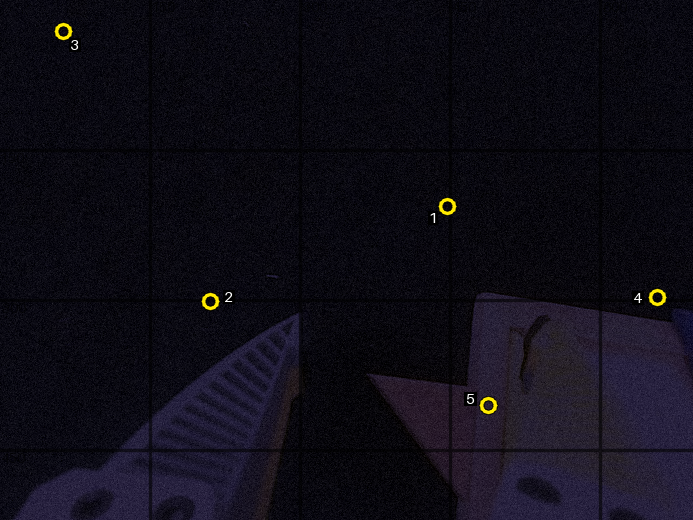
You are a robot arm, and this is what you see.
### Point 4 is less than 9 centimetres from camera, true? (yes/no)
No

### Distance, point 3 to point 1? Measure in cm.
~14.4 centimetres

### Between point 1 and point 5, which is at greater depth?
Point 1

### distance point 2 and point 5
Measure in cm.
~9.1 centimetres

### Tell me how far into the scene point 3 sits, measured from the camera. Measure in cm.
~16.6 centimetres

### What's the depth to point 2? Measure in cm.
~15.7 centimetres

